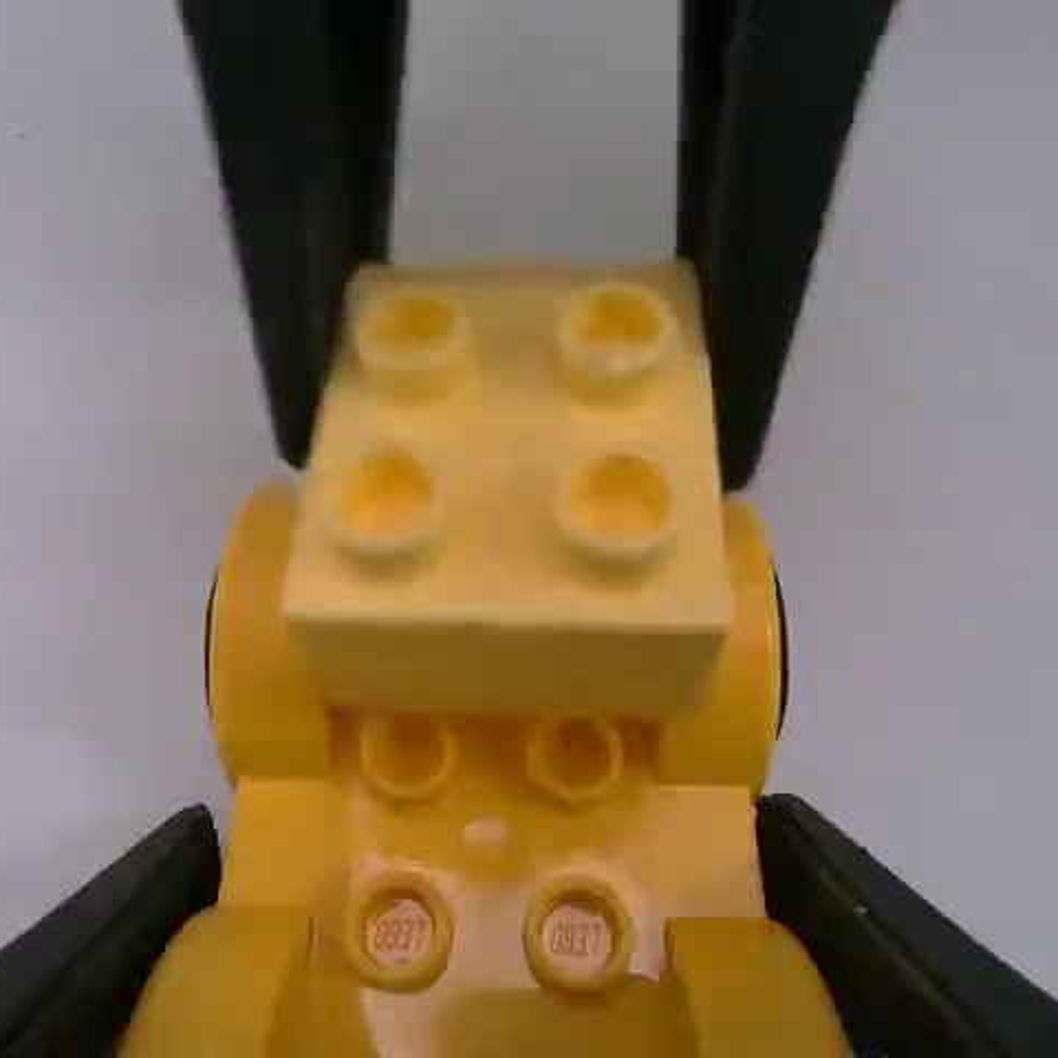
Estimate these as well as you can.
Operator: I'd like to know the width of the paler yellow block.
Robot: The paler yellow block: about 3.4 cm.
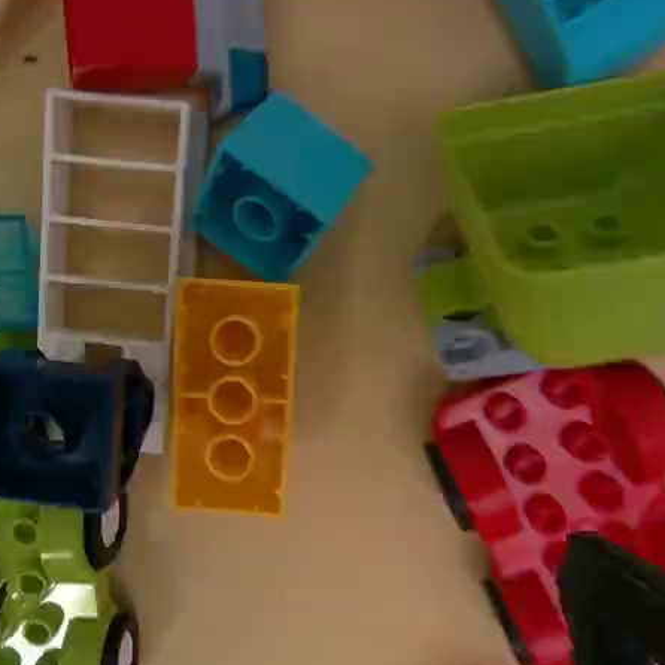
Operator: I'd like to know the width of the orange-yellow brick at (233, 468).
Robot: The orange-yellow brick at (233, 468): about 3.3 cm.
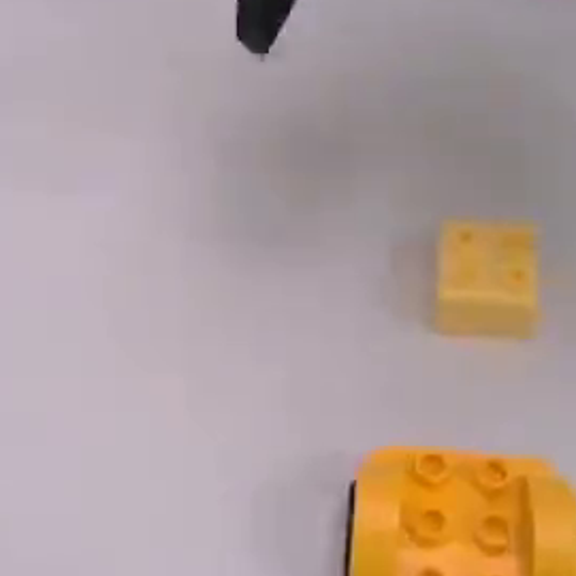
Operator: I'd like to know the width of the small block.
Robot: The small block: about 3.3 cm.
